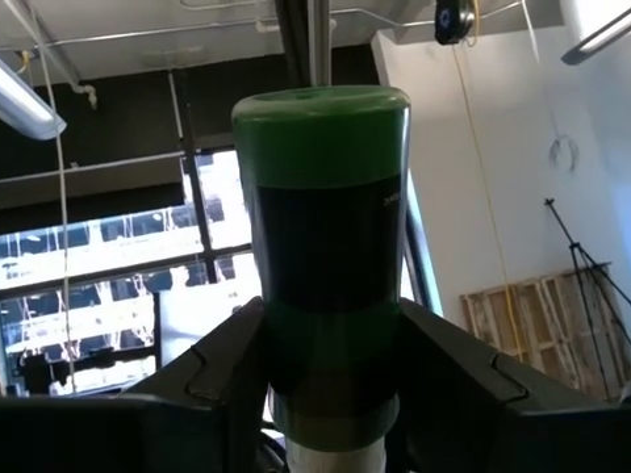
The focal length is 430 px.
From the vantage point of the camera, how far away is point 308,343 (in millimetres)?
90

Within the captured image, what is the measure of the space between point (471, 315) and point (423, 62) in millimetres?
1948

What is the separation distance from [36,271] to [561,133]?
4039mm

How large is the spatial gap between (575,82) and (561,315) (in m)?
1.794

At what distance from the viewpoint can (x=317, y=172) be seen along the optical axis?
7.8 centimetres

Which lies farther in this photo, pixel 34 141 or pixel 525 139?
pixel 525 139

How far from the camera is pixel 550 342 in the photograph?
322.0 cm

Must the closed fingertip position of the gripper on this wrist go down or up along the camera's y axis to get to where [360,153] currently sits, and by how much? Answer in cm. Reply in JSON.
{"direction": "up", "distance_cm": 3.5}

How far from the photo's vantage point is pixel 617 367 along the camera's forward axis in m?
3.224

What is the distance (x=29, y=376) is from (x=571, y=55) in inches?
123.28

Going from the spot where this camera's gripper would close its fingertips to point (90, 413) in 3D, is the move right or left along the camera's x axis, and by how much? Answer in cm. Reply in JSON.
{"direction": "left", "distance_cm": 2.2}

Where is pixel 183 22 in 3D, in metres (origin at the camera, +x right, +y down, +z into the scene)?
(-0.908, -1.465, 2.863)

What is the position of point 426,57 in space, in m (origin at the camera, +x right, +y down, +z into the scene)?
(0.846, -1.378, 3.326)

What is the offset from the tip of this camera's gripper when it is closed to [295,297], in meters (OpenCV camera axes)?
(-0.008, -0.008, -0.022)

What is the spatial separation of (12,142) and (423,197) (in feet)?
9.753

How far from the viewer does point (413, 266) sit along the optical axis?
3.243m

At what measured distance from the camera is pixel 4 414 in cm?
3.4

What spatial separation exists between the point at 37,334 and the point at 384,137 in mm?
3483

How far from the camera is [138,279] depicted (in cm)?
304.2

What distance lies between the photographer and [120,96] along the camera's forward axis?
3.158 metres

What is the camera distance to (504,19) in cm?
333.6

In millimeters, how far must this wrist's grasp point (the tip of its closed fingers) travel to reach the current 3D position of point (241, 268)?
3168

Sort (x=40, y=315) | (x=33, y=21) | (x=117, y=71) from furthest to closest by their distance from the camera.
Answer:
(x=117, y=71), (x=40, y=315), (x=33, y=21)

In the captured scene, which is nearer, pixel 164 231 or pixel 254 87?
pixel 164 231

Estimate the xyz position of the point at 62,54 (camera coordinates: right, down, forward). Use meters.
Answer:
(-1.734, -1.248, 2.798)

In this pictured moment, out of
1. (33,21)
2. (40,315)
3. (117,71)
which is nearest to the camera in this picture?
(33,21)
